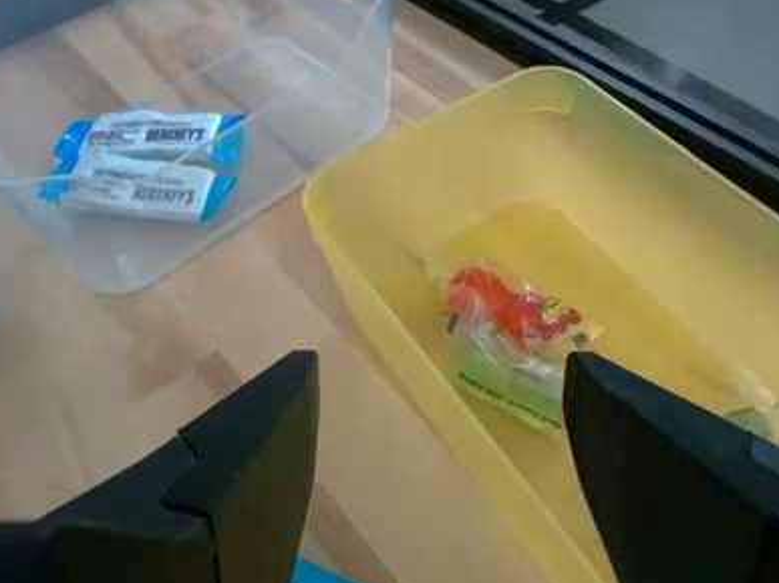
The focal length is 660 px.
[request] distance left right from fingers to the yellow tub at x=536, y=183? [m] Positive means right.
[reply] +0.052
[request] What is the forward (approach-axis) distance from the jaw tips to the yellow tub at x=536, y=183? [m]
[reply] 0.202
